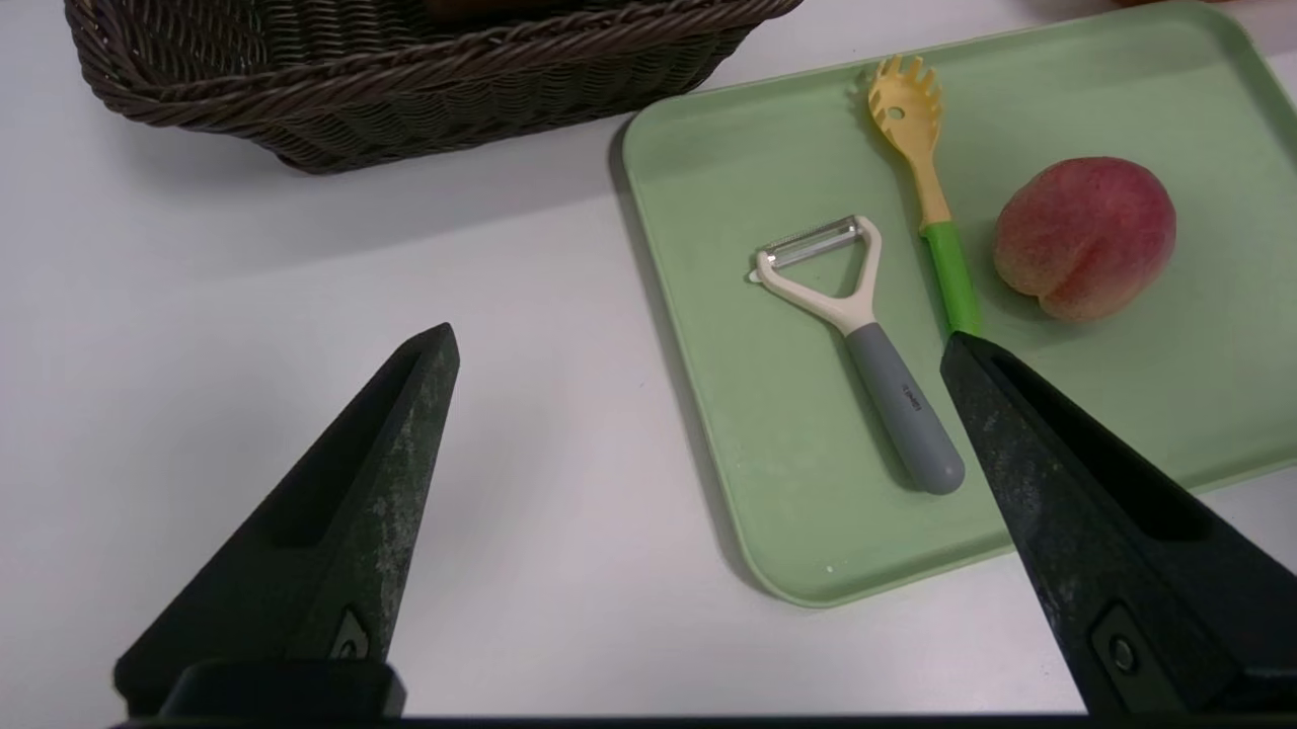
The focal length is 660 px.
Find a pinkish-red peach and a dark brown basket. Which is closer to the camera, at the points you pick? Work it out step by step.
Pinkish-red peach: at (1085, 237), depth ≈ 28.1 cm
Dark brown basket: at (305, 101), depth ≈ 24.5 cm
Comparison: 24.5 < 28.1
Closer to the camera: dark brown basket
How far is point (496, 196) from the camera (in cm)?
34.5
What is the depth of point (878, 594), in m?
0.292
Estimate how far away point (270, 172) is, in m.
0.345
